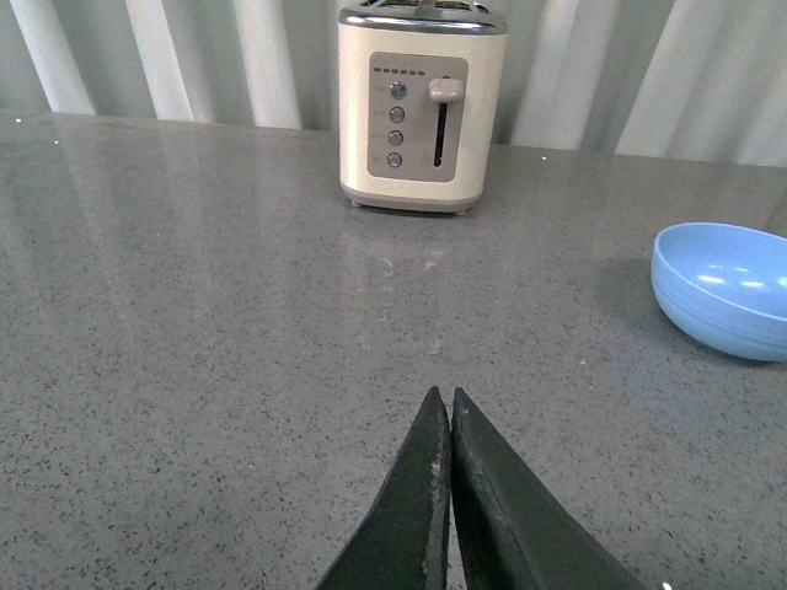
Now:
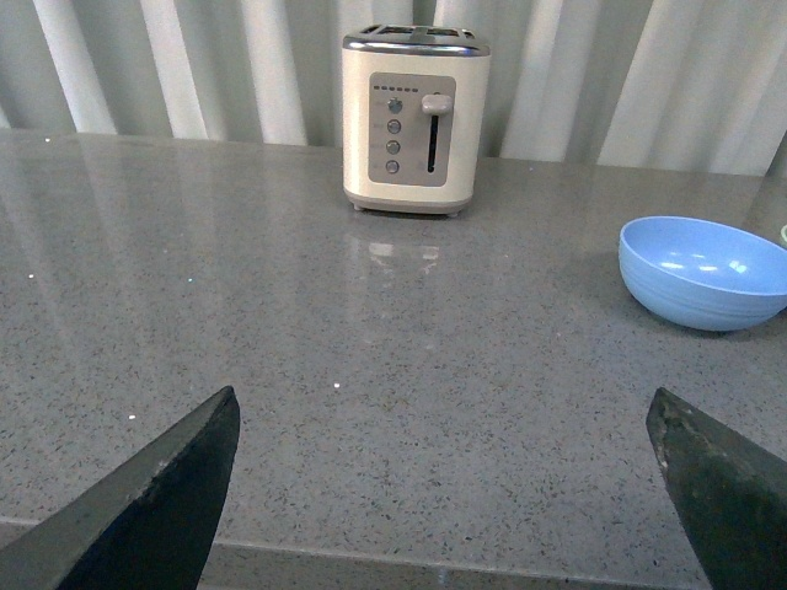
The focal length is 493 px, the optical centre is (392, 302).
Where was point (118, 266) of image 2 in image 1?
[84, 273]
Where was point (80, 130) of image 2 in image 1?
[54, 110]
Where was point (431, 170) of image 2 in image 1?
[437, 163]
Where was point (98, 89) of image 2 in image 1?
[73, 64]
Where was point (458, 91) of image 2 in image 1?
[470, 75]
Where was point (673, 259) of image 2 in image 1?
[711, 273]
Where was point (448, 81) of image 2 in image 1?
[459, 63]
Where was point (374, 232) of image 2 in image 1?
[373, 233]
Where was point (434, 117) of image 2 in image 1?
[443, 105]
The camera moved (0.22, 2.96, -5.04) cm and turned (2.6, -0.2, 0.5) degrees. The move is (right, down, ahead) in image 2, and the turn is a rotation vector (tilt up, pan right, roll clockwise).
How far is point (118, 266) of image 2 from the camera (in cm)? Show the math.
Match in image 1: (84, 273)
Lens distortion: small
Corrected for the turn = (84, 273) rotated by (-2.6, 0.2, -0.5) degrees = (87, 298)
Disparity in y = 298 - 266 = 32 px
Pixels from centre = 298 - 302 = -4 px
Depth = (focal length · move down - pixels from centre · move ahead) / disparity = (493 · 2.96 - (-4) · (-5.04)) / 32 = (1459.28 - 20.16) / 32 = 1439.12 / 32 = 45.0 cm
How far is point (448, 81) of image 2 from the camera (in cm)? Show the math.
Match in image 1: (459, 63)
Lens distortion: small
Corrected for the turn = (459, 63) rotated by (-2.6, 0.2, -0.5) degrees = (457, 89)
Disparity in x = 457 - 448 = 9 px, too small to triangulate
Estimated depth ≈ 47.1 cm
